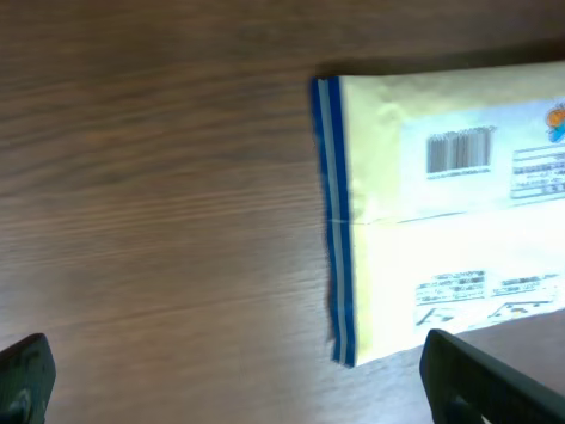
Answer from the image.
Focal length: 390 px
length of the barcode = 2.6 cm
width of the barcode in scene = 1.4 cm
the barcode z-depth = 15.2 cm
